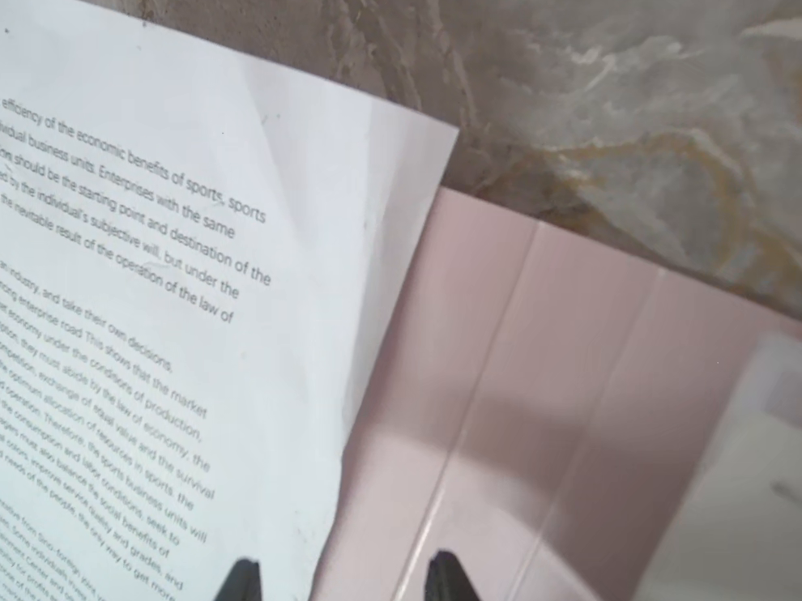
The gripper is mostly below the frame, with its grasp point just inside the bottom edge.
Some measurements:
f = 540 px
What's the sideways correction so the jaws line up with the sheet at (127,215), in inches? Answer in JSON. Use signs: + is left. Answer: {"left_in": 2}
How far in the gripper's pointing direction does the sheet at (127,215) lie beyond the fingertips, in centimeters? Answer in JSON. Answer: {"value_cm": 7}
